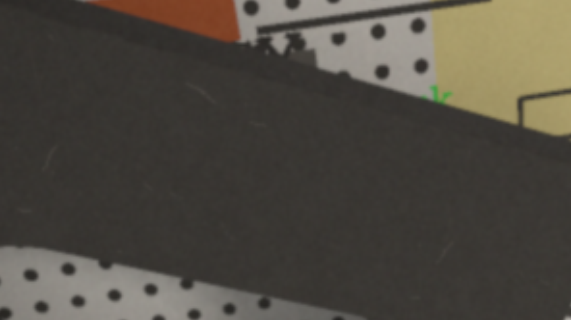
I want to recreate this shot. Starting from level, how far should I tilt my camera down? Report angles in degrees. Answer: 73
